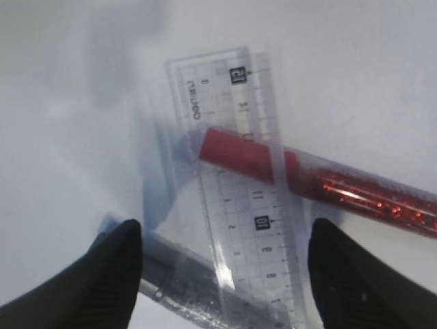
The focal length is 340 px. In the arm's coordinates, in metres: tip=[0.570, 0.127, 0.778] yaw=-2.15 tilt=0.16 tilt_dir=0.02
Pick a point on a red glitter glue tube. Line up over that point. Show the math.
Red glitter glue tube: pixel (327, 186)
Where the gripper would land: (225, 234)
Offset right in the picture ≈ 0.035 m
Offset up in the picture ≈ 0.021 m
Picture right, in the arm's axes = (cos(yaw), sin(yaw)) = (cos(-2.15), sin(-2.15)) = (-0.547, -0.837)
Picture up, in the arm's axes = (-sin(yaw), cos(yaw)) = (0.837, -0.547)
Move = offset right × picture right + offset up × picture up = 0.035 × (-0.547, -0.837) + 0.021 × (0.837, -0.547) = (-0.002, -0.041) m
Goal = tip + move = (0.570, 0.127) + (-0.002, -0.041) = (0.568, 0.086) m
Length of the move = √((-0.002)² + (-0.041)²) = 0.041 m
Lined up before the move (within 0.02 m)? 0.041 ≥ 0.02, so no
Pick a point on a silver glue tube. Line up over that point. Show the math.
Silver glue tube: pixel (185, 291)
Where the gripper would land: (225, 234)
Offset right in the picture ≈ -0.015 m
Offset up in the picture ≈ -0.023 m
Picture right, in the arm's axes = (cos(yaw), sin(yaw)) = (cos(-2.15), sin(-2.15)) = (-0.547, -0.837)
Picture up, in the arm's axes = (-sin(yaw), cos(yaw)) = (0.837, -0.547)
Move = offset right × picture right + offset up × picture up = -0.015 × (-0.547, -0.837) + (-0.023) × (0.837, -0.547) = (-0.011, 0.025) m
Goal = tip + move = (0.570, 0.127) + (-0.011, 0.025) = (0.559, 0.152) m
Length of the move = √((-0.011)² + 0.025²) = 0.027 m
Lined up before the move (within 0.02 m)? 0.027 ≥ 0.02, so no
